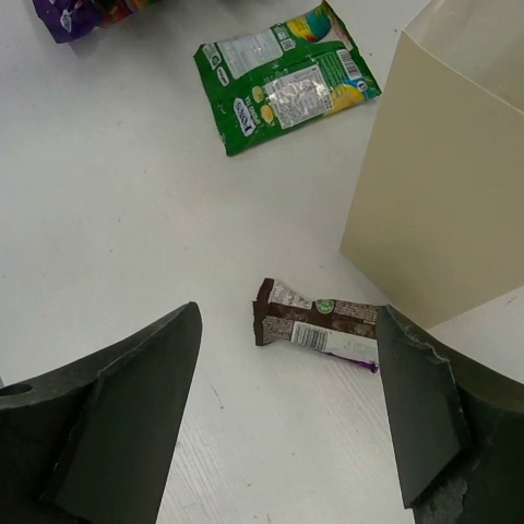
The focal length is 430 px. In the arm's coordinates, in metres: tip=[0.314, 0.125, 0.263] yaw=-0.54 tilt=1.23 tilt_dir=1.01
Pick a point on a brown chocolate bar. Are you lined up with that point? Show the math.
Brown chocolate bar: pixel (317, 324)
Going straight down, the gripper lands at: (287, 378)
Gap right in the image ~ 0.024 m
Gap up in the image ~ 0.042 m
Image right, in the arm's axes = (cos(yaw), sin(yaw)) = (cos(-0.54), sin(-0.54)) = (0.858, -0.514)
Image up, in the arm's axes = (-sin(yaw), cos(yaw)) = (0.514, 0.858)
Move = gap right * image right + gap up * image up = 0.024 * (0.858, -0.514) + 0.042 * (0.514, 0.858) = (0.042, 0.024) m
Goal = tip + move = (0.314, 0.125) + (0.042, 0.024) = (0.356, 0.149) m
Length of the move = sqrt(0.042**2 + 0.024**2) = 0.048 m
Lined up (within 0.02 m)? 0.048 >= 0.02, so no
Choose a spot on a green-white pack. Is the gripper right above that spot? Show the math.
Green-white pack: pixel (284, 78)
Going straight down, the gripper lands at: (287, 378)
Gap right in the image ~ -0.009 m
Gap up in the image ~ 0.297 m
Image right, in the arm's axes = (cos(yaw), sin(yaw)) = (cos(-0.54), sin(-0.54)) = (0.858, -0.514)
Image up, in the arm's axes = (-sin(yaw), cos(yaw)) = (0.514, 0.858)
Move = gap right * image right + gap up * image up = -0.009 * (0.858, -0.514) + 0.297 * (0.514, 0.858) = (0.145, 0.259) m
Goal = tip + move = (0.314, 0.125) + (0.145, 0.259) = (0.459, 0.384) m
Length of the move = sqrt(0.145**2 + 0.259**2) = 0.297 m
Lined up (within 0.02 m)? 0.297 >= 0.02, so no
